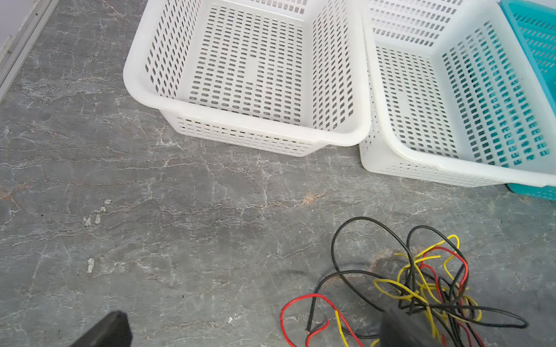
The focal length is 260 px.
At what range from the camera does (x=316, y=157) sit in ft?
1.279

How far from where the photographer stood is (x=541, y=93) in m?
0.407

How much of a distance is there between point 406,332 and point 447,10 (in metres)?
0.588

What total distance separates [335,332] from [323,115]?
25.5cm

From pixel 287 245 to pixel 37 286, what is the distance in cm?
27.3

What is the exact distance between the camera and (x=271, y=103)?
39.9cm

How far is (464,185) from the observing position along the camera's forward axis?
428 millimetres

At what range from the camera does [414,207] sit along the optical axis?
402 millimetres

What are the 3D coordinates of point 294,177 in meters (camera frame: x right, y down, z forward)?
(0.022, 0.006, 0.367)

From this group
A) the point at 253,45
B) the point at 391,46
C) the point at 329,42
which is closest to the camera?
the point at 329,42

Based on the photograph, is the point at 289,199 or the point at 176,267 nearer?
the point at 176,267

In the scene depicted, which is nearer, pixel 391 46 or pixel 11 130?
pixel 11 130

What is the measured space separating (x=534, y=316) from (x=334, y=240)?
302 millimetres

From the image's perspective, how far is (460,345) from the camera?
0.312 m

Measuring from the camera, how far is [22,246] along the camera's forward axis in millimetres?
242

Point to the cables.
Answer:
[434, 296]

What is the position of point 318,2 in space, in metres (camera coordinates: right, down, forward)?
(0.068, -0.278, 0.467)

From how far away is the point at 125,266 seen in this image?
0.864ft
